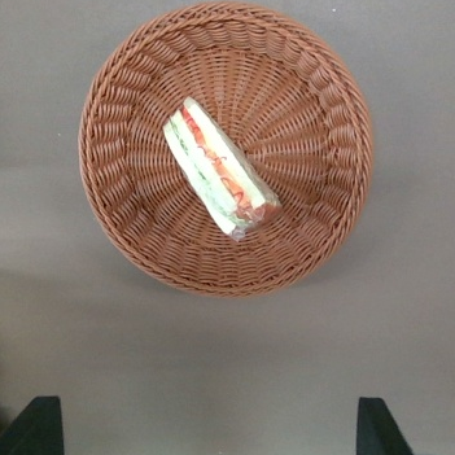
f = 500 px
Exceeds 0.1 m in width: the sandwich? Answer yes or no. no
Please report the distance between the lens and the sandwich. Maybe 0.466 m.
